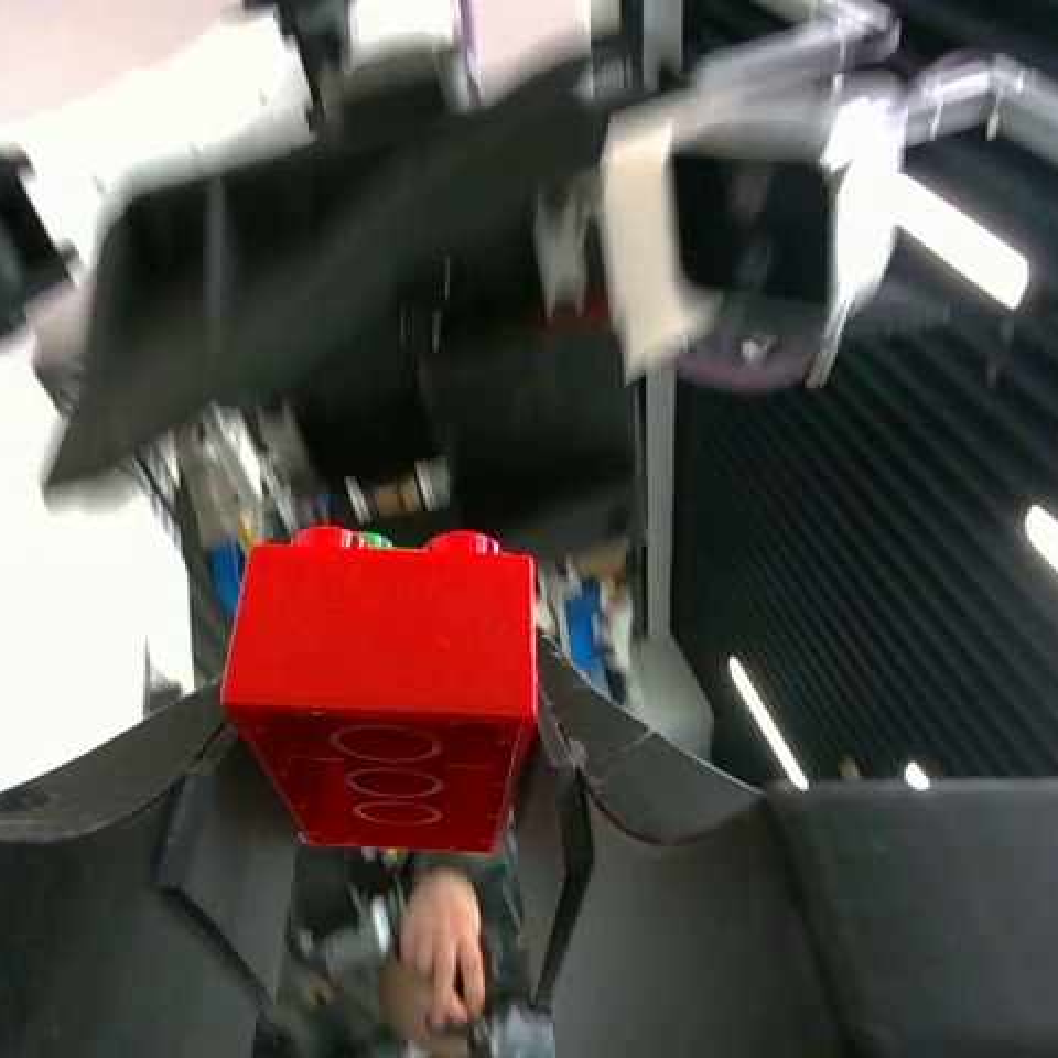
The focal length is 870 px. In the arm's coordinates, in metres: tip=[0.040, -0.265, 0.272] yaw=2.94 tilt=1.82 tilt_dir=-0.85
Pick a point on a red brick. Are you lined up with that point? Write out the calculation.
Red brick: at (382, 682)
Spot straight below the gripper: left of the image
Gap right in the image ≈ 0.001 m
Gap up in the image ≈ -0.062 m
Image right, in the arm's axes = (cos(yaw), sin(yaw)) = (cos(2.94), sin(2.94)) = (-0.980, 0.200)
Image up, in the arm's axes = (-sin(yaw), cos(yaw)) = (-0.200, -0.980)
Move = gap right × image right + gap up × image up = 0.001 × (-0.980, 0.200) + (-0.062) × (-0.200, -0.980) = (0.011, 0.061) m
New position = tip + move = (0.040, -0.265) + (0.011, 0.061) = (0.051, -0.204) m
Length of the move = √(0.011² + 0.061²) = 0.062 m
Lined up (within 0.02 m)? 0.062 ≥ 0.02, so no
